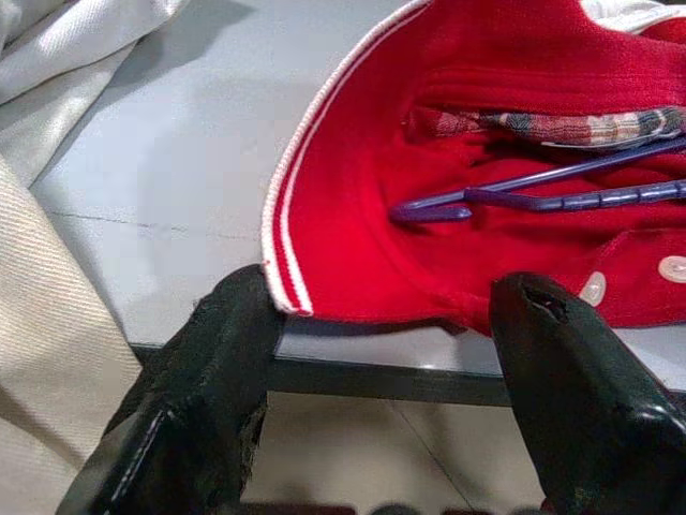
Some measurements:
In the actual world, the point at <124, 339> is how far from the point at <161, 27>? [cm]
20.8 cm.
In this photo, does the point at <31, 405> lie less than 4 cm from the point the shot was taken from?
No.
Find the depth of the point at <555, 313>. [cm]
7.7 cm.
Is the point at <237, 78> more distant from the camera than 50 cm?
No.
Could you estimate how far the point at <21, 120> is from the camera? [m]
0.133 m.
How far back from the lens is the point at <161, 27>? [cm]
23.9 cm.
